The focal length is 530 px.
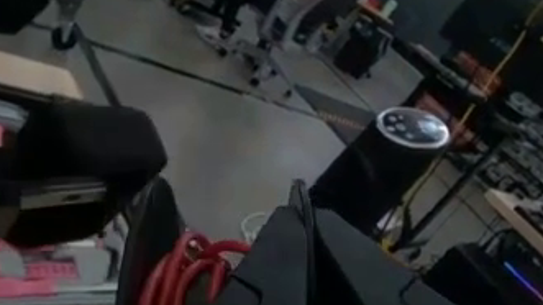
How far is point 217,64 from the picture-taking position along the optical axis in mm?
3686

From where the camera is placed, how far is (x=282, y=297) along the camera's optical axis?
0.222 ft

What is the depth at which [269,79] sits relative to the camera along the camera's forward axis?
4.12 meters

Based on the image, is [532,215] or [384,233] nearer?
[532,215]

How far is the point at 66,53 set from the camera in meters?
2.56

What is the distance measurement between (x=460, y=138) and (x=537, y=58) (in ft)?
1.75

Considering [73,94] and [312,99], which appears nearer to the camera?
[73,94]

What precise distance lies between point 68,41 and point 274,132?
136.2cm

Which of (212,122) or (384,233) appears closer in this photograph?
(384,233)

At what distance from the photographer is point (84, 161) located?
15.6 cm

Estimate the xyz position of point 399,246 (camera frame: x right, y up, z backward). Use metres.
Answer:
(0.625, -0.462, -2.638)

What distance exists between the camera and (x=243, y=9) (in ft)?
13.33

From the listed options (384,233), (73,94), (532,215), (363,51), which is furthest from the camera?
(363,51)

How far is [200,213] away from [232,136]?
2.702ft

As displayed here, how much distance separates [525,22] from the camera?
2279mm

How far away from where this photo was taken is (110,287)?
47.9cm

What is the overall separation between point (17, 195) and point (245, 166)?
8.593 ft

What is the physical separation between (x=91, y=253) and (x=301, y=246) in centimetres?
46.2

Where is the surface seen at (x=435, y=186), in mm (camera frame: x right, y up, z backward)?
(1004, -206, -3299)

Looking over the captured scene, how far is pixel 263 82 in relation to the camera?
3.96 metres

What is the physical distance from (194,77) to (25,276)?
2916 mm

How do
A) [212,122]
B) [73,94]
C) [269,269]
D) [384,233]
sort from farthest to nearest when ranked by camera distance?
[212,122]
[384,233]
[73,94]
[269,269]

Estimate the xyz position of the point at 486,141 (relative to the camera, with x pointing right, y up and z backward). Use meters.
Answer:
(1.019, 0.051, -2.552)
